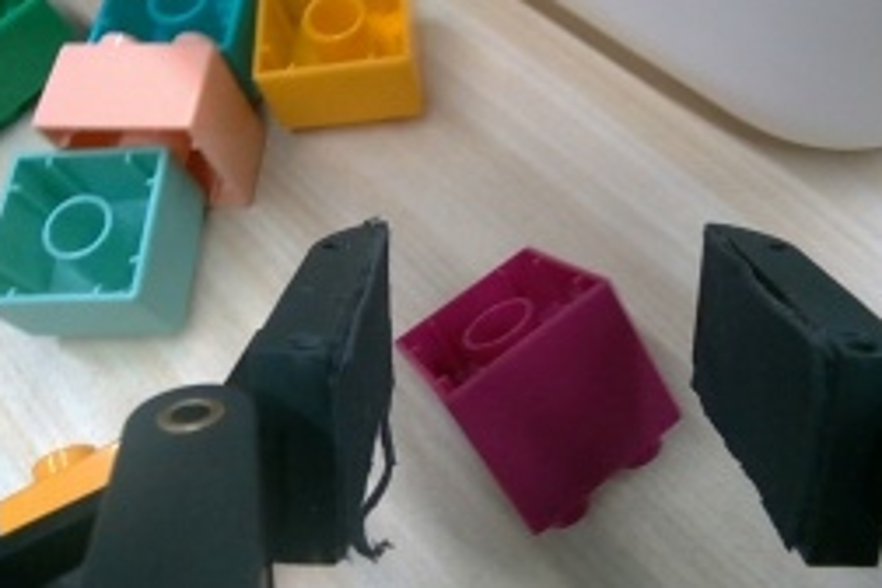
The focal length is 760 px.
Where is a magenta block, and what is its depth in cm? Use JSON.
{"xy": [540, 376], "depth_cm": 9.5}
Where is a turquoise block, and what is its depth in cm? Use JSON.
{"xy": [89, 239], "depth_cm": 14.7}
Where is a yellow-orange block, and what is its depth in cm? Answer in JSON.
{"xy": [334, 33], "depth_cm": 16.6}
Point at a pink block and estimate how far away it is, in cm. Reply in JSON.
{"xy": [155, 113], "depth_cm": 13.8}
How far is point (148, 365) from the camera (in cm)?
15.0
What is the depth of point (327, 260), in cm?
9.1
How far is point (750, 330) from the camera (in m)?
0.083
